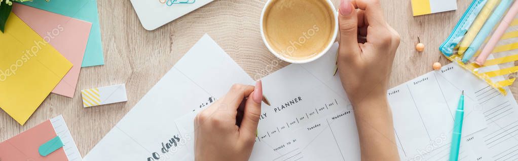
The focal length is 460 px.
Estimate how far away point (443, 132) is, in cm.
51.5
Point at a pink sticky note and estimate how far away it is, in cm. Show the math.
Position in the image: (60, 39)
Edge pixels: (25, 5), (78, 75)
Size in pixels = √((78 - 25)² + (75 - 5)²) = 88 px
Actual size ≈ 9.8 cm
Distance from the camera = focal length × actual size / size in pixels = 460 × 9.8 / 88 = 51.2 cm
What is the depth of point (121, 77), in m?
0.513
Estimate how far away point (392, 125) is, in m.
0.507
